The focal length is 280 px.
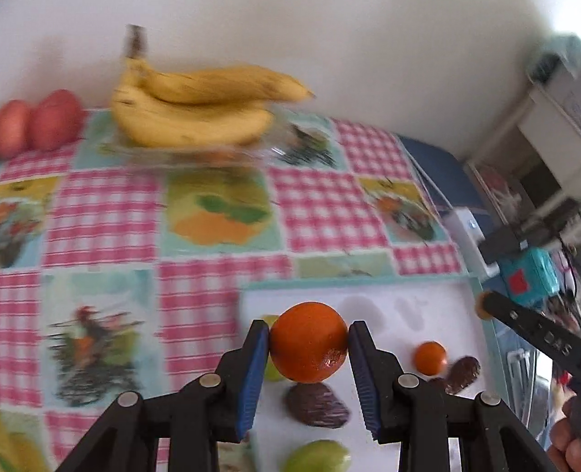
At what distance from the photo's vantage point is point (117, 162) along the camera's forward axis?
268mm

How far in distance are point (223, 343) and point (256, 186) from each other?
0.552 feet

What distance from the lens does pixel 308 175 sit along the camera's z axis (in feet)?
1.115

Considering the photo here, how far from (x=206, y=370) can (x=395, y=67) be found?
0.469 meters

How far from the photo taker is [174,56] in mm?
286

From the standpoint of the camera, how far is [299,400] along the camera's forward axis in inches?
6.78

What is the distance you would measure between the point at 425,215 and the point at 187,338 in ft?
1.122

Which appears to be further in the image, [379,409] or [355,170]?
[355,170]

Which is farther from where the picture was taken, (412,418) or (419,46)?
(419,46)

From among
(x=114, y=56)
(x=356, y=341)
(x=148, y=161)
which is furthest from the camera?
(x=114, y=56)

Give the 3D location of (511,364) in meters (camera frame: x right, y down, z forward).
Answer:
(0.322, 0.184, 0.281)

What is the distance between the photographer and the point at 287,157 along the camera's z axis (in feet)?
1.142

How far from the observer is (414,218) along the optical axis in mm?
352

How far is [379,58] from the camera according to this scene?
0.347 m

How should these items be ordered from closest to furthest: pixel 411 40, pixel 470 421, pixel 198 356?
1. pixel 470 421
2. pixel 198 356
3. pixel 411 40

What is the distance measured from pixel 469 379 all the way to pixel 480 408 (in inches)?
9.12

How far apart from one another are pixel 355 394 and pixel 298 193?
0.714 ft

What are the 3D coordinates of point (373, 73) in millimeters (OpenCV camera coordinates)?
(124, -257, 370)

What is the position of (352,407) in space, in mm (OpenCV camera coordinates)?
(52, 148, 204)

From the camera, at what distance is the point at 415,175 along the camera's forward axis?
1.387ft

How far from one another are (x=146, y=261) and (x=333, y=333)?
0.587ft

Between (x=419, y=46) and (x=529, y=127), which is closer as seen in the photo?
(x=419, y=46)

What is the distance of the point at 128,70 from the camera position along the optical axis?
20.1 cm
